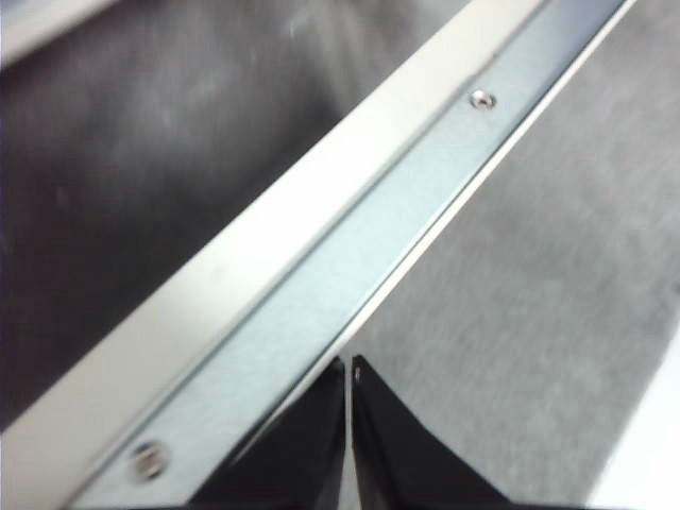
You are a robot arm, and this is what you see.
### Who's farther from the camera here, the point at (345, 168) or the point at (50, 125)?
the point at (50, 125)

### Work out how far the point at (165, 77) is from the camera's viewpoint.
approximately 21.4 centimetres

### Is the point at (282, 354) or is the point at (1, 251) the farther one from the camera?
the point at (1, 251)

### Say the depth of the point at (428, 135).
approximately 12.3 centimetres

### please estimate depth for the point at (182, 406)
approximately 10.0 centimetres

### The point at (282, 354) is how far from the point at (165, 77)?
approximately 16.3 centimetres

